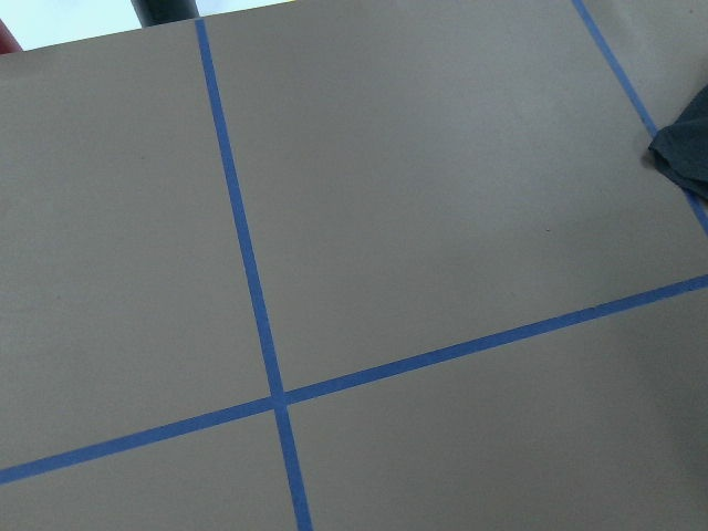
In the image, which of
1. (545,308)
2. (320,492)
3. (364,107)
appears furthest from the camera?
(364,107)

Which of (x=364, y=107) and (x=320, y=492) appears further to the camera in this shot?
(x=364, y=107)

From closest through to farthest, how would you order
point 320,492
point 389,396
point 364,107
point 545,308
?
1. point 320,492
2. point 389,396
3. point 545,308
4. point 364,107

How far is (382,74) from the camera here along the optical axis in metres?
0.51

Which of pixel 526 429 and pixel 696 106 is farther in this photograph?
pixel 696 106

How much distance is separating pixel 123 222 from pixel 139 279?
56mm

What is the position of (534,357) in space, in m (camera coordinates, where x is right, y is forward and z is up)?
(0.144, 0.412, -0.072)

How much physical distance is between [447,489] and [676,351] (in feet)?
0.72

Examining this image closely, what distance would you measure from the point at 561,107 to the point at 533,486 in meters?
0.35

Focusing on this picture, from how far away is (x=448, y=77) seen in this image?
51.5 centimetres

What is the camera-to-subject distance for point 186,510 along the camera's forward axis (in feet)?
1.19

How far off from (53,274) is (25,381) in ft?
0.29

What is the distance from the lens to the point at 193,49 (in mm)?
517

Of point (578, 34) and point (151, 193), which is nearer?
point (151, 193)

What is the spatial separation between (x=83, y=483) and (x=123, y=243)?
18.8 centimetres

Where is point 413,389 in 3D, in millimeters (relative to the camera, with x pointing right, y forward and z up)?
(45, 400, -94)

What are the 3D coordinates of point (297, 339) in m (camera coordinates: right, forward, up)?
(-0.046, 0.411, -0.056)

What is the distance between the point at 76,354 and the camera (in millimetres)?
401

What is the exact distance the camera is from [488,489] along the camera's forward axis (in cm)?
37.5

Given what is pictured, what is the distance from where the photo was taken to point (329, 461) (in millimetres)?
378

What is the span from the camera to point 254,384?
0.40m

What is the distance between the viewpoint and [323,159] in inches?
18.66

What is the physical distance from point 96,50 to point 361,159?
29.1 cm
